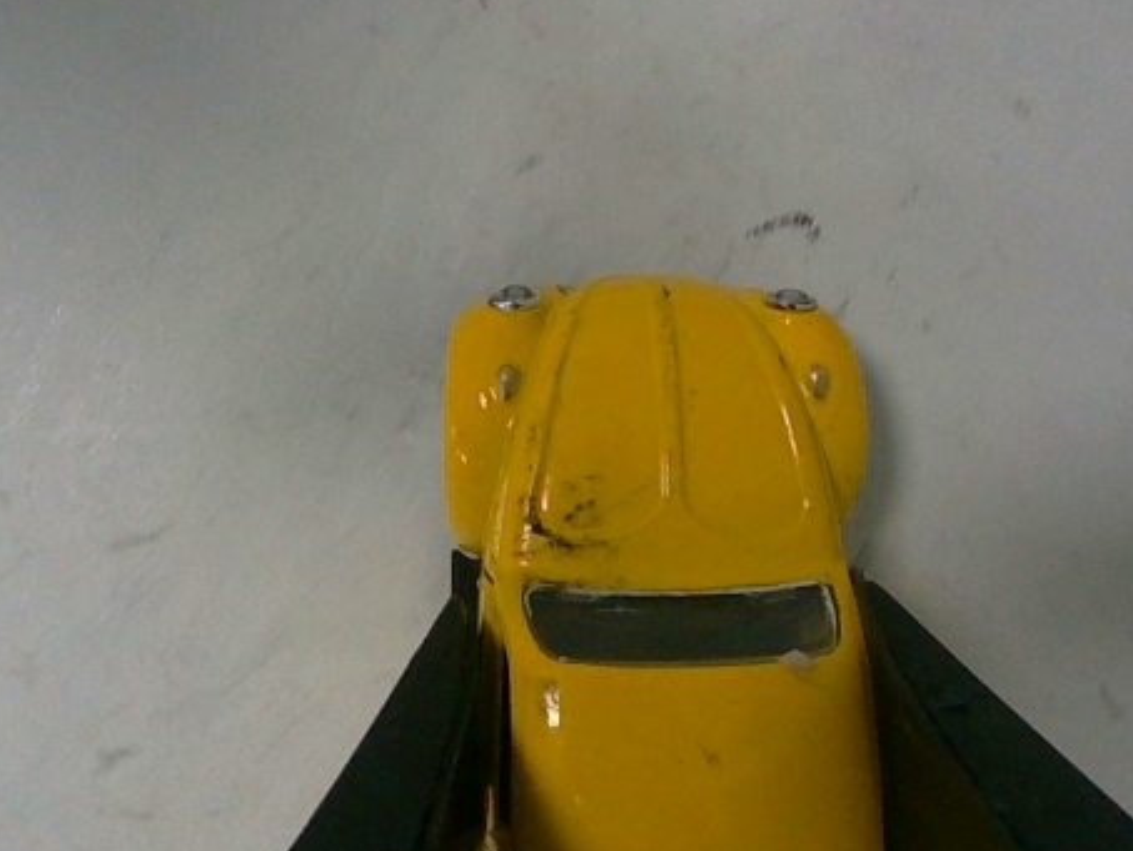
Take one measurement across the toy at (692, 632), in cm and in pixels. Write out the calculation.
Real size ≈ 3.3 cm
Endpoints: (488, 640), (859, 626)
Size in the image = √((859 − 488)² + (640 − 626)²) = 371 px
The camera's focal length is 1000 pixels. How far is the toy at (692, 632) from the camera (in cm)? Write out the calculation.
Depth = focal length × real size / size in the image = 1000 × 3.3 / 371 = 8.9 cm
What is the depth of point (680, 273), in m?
0.12
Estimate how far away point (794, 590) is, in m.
0.09
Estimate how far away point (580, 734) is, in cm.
8.1
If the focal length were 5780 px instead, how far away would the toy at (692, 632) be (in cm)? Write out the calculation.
Depth = focal length × real size / size in the image = 5780 × 3.3 / 371 = 51.4 cm
